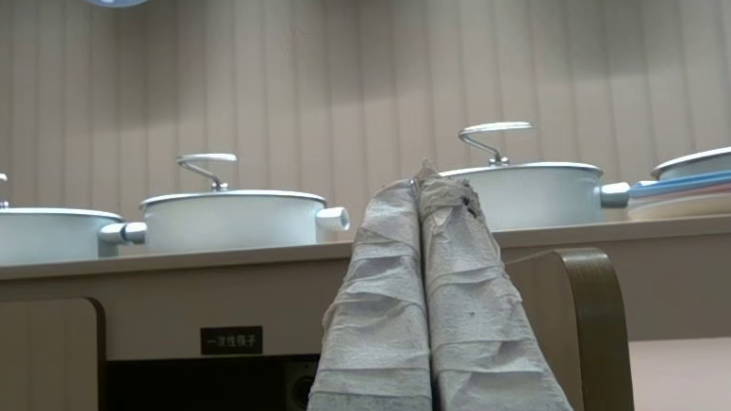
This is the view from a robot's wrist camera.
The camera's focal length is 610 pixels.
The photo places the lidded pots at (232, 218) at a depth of 97 centimeters.
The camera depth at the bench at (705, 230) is 58 centimeters.
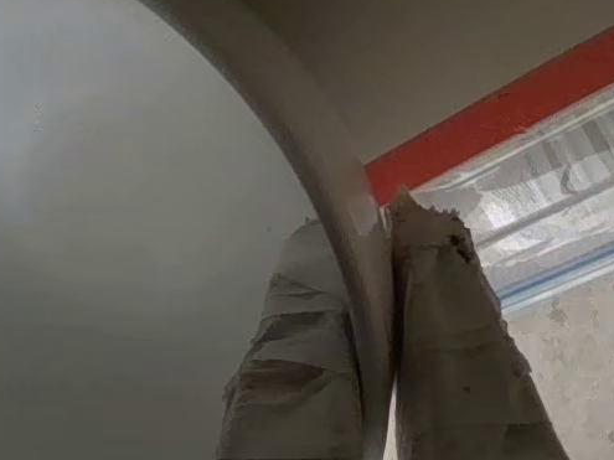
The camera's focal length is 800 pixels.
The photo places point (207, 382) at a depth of 18 centimeters.
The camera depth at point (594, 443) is 70 centimeters.
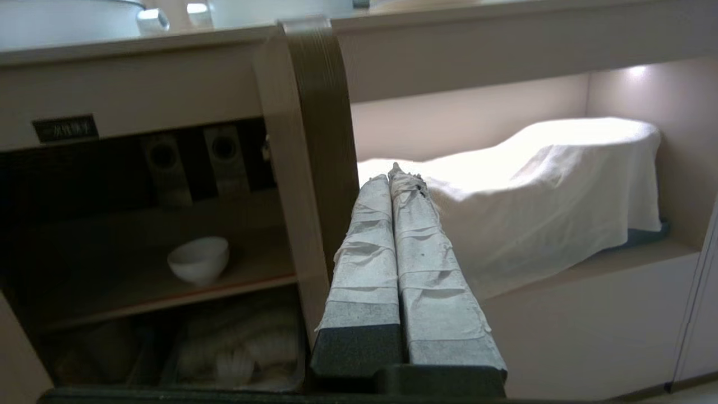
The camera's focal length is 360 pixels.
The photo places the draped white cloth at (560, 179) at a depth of 74 centimeters.
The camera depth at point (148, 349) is 93 centimeters.
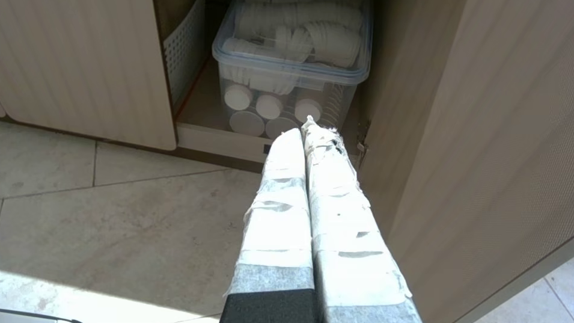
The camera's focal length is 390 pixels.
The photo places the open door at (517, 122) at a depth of 31 centimeters.
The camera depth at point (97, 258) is 77 centimeters.
